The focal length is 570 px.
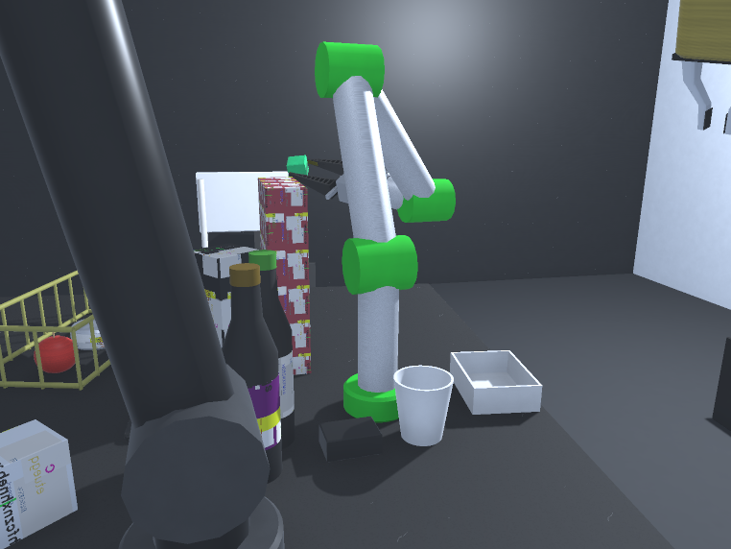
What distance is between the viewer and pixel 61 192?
359 mm

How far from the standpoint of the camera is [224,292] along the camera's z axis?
723 millimetres

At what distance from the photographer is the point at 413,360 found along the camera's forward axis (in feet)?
3.021

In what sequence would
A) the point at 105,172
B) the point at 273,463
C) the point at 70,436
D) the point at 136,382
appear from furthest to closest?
the point at 70,436 > the point at 273,463 > the point at 136,382 > the point at 105,172

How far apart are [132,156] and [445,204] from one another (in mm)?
623

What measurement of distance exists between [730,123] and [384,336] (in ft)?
1.401

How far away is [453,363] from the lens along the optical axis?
0.841 meters

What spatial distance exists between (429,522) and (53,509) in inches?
14.08

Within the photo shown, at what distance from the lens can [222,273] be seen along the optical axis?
716mm

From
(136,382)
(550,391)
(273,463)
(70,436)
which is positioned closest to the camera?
(136,382)

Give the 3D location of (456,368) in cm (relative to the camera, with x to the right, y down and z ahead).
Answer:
(13.3, 13.7, 82.5)

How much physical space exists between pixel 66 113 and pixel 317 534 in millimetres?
407

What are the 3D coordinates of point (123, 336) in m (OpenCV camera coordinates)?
(-0.166, 0.042, 0.387)

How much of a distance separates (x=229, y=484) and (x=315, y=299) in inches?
32.91

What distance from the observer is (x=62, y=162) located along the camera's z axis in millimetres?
351

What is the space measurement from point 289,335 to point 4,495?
300 millimetres

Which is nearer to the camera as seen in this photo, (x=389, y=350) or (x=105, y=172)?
(x=105, y=172)

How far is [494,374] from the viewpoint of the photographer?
2.824 ft

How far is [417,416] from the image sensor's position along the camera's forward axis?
656 mm

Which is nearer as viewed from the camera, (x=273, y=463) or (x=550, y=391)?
(x=273, y=463)

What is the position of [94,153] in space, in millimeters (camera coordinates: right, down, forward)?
(-167, -75, 350)

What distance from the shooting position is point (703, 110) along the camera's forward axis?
539 mm

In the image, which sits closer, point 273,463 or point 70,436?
point 273,463
